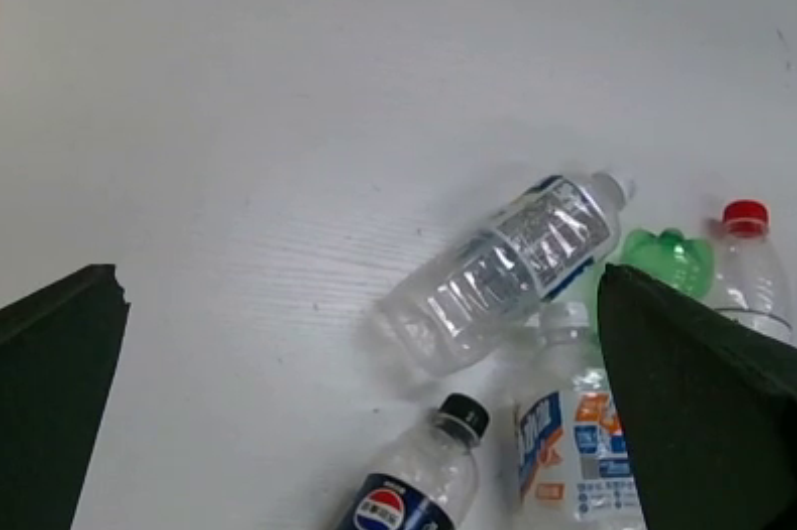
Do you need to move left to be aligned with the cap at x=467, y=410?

No.

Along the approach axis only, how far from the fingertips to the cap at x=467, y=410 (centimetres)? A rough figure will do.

Approximately 11 centimetres.

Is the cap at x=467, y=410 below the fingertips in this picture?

Yes.

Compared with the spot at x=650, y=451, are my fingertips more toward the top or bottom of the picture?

The fingertips are nearer the top of the picture than the spot at x=650, y=451.

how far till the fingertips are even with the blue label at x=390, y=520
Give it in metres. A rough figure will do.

0.04 metres or so.

